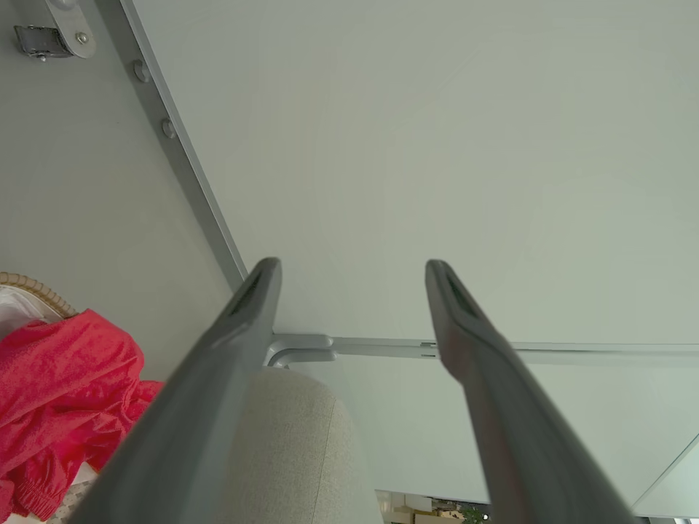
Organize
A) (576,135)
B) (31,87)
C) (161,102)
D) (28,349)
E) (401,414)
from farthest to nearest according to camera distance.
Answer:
(401,414) > (161,102) > (576,135) > (31,87) > (28,349)

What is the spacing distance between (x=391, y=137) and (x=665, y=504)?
5.479 feet

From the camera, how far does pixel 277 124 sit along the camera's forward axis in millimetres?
586

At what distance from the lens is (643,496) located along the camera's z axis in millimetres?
1218

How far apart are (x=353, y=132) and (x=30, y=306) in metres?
0.476

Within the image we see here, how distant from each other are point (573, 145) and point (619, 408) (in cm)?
76.8

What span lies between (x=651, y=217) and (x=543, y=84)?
0.300 metres

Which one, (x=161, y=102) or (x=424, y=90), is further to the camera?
(x=161, y=102)

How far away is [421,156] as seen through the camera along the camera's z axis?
0.583 meters

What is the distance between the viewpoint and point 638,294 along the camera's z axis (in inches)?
26.84

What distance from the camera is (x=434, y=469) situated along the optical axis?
134.8 cm

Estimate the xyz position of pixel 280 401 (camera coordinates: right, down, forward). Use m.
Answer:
(-0.116, 0.237, 0.605)

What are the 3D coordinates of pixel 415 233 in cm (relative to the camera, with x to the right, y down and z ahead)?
(12.9, -5.5, 68.8)

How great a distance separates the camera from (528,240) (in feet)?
2.134

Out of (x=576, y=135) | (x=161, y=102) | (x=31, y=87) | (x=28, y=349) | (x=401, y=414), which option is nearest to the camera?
(x=28, y=349)

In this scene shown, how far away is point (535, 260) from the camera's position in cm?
67.9

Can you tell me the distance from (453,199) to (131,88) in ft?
1.961

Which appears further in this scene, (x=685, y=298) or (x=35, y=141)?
(x=685, y=298)

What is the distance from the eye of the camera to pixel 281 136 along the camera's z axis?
599 millimetres

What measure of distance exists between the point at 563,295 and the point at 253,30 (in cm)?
73.9

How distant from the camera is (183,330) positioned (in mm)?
721

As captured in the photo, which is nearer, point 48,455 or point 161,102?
point 48,455

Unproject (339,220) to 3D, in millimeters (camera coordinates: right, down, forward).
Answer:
(-18, -83, 696)
